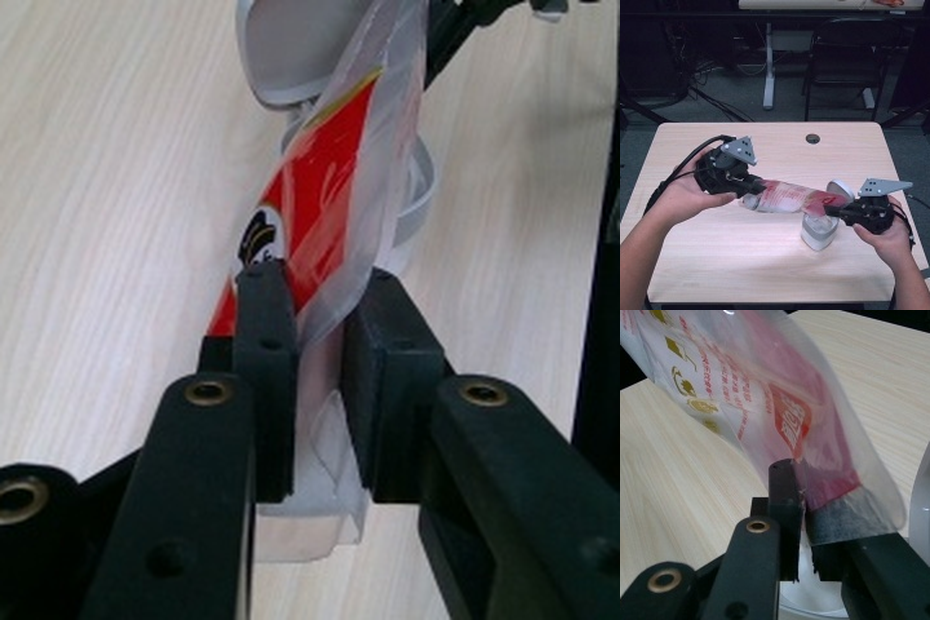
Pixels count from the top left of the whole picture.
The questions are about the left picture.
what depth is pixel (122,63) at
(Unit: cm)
It's 44.4 centimeters away.
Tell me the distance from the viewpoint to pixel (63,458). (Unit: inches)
I'd estimate 13.5 inches.
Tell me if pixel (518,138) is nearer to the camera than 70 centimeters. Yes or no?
yes
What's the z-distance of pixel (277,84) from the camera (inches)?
Pixel (277,84) sits about 11.4 inches away.
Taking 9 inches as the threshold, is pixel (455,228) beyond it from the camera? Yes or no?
yes
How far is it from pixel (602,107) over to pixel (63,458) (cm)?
Best guess: 44.7 centimeters.
